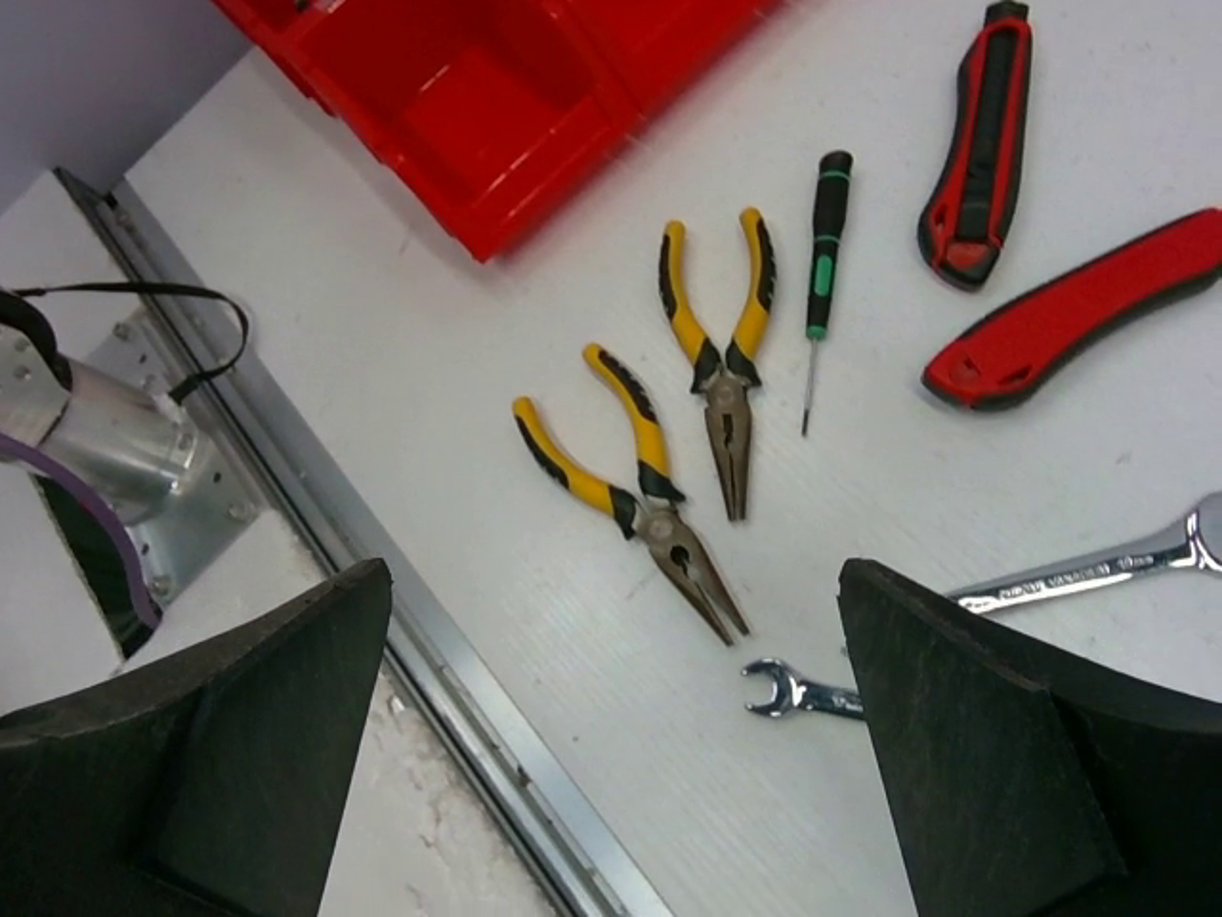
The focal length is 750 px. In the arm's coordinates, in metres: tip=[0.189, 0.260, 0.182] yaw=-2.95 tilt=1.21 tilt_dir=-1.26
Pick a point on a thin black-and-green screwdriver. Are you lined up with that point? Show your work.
Thin black-and-green screwdriver: pixel (821, 268)
Where the gripper would land if lowered straight down: (748, 665)
Gap right in the picture ≈ 0.049 m
Gap up in the picture ≈ 0.182 m
Picture right, in the arm's axes = (cos(yaw), sin(yaw)) = (cos(-2.95), sin(-2.95)) = (-0.982, -0.190)
Picture up, in the arm's axes = (-sin(yaw), cos(yaw)) = (0.190, -0.982)
Move = gap right · picture right + gap up · picture up = 0.049 · (-0.982, -0.190) + 0.182 · (0.190, -0.982) = (-0.014, -0.188) m
New position = tip + move = (0.189, 0.260) + (-0.014, -0.188) = (0.175, 0.072) m
Length of the move = √((-0.014)² + (-0.188)²) = 0.189 m
Lined up (within 0.02 m)? 0.189 ≥ 0.02, so no
